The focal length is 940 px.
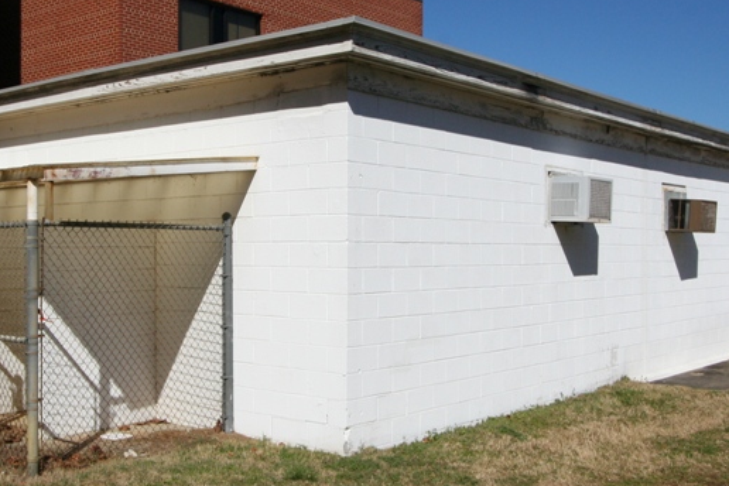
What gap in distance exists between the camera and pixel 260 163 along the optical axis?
810cm

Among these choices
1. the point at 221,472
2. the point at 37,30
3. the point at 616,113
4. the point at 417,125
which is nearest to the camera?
the point at 221,472

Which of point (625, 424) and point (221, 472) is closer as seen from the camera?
point (221, 472)

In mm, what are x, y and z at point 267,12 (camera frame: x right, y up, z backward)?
(-2016, 4805, -19446)

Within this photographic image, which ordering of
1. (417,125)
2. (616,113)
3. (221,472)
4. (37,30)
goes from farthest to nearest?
(37,30) → (616,113) → (417,125) → (221,472)

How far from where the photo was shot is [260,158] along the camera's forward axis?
810 cm

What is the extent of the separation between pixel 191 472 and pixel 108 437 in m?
1.61

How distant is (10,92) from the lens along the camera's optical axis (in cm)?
1011

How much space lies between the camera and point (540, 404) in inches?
394

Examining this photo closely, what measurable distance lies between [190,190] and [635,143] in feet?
20.6

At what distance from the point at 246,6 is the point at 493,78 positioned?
434 inches

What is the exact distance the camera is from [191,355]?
8707 mm

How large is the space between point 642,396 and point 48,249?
6.63 meters

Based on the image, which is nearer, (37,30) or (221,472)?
(221,472)

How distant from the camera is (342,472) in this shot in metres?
7.05

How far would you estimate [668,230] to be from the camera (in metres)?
13.0

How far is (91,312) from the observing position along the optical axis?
8417 mm

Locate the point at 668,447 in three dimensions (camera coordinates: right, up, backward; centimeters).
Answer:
(266, -179, -839)

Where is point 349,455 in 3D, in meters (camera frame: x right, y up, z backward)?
(-0.12, -1.70, -7.53)

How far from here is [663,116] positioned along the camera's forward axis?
41.4 ft

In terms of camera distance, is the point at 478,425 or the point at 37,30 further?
the point at 37,30

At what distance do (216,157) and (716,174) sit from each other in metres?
9.59

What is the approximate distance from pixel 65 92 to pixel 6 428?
344cm
